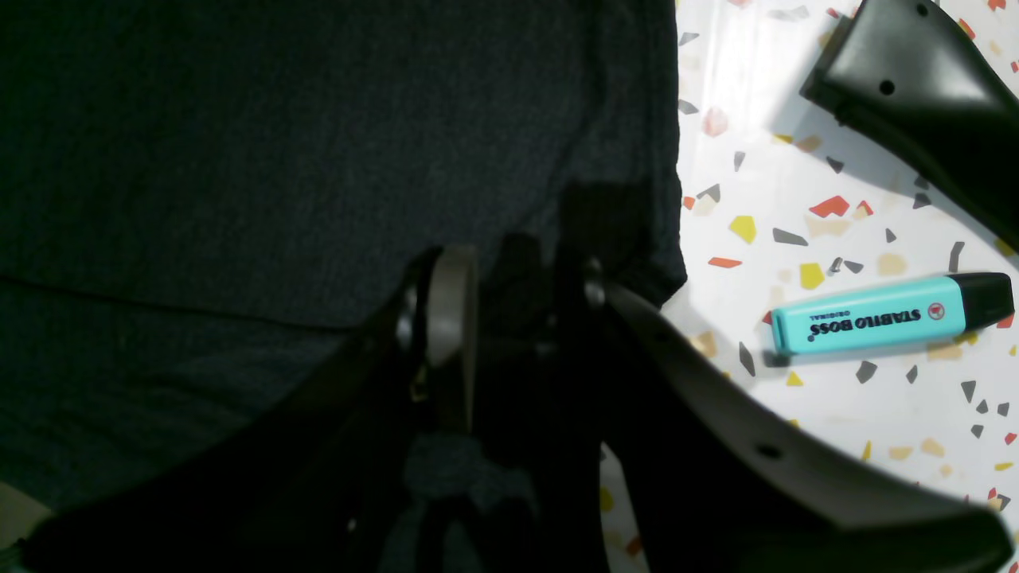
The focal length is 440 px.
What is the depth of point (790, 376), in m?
0.193
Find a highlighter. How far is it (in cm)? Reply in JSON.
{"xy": [935, 307], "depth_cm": 17.8}
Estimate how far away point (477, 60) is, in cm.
19.4
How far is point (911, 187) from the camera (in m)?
0.193
